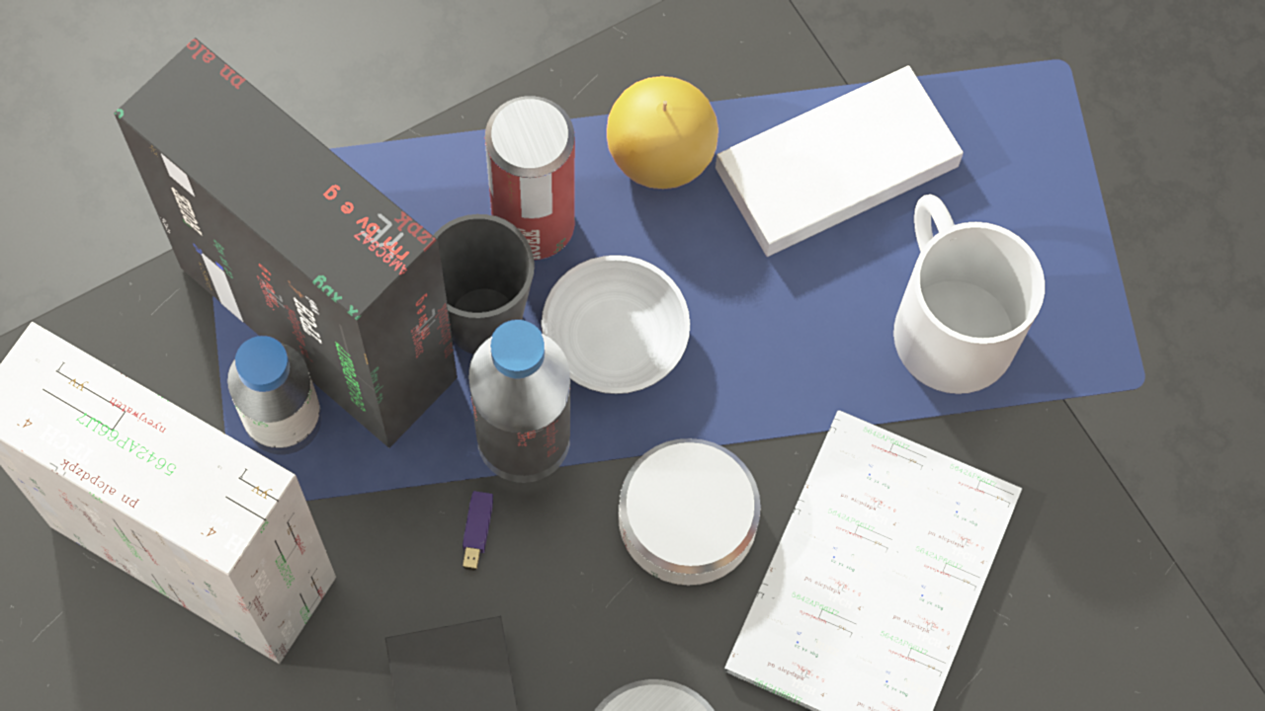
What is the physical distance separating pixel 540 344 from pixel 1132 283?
1.216m

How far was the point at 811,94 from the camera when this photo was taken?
1.470 m

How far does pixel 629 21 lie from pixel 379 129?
2.928 feet

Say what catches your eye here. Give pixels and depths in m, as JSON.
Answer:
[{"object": "bottle", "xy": [274, 396], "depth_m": 1.296}]

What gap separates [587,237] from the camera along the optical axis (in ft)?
4.692

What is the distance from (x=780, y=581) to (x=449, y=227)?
0.292 metres

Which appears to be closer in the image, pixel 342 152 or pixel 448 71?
pixel 342 152

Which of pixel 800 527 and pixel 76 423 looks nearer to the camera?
pixel 76 423

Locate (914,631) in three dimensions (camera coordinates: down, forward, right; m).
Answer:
(0.166, 1.336, 0.170)

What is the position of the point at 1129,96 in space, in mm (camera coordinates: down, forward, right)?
(-278, 2375, 531)

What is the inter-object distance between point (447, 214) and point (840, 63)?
3.382 feet

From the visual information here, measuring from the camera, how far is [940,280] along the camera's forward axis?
1418 millimetres

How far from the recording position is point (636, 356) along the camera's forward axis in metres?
1.398

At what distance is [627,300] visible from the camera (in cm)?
141.1

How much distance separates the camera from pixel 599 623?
134.3 centimetres

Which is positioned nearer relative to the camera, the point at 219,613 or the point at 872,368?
the point at 219,613

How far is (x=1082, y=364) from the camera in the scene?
140.8 centimetres

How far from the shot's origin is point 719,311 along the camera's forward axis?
141.5cm
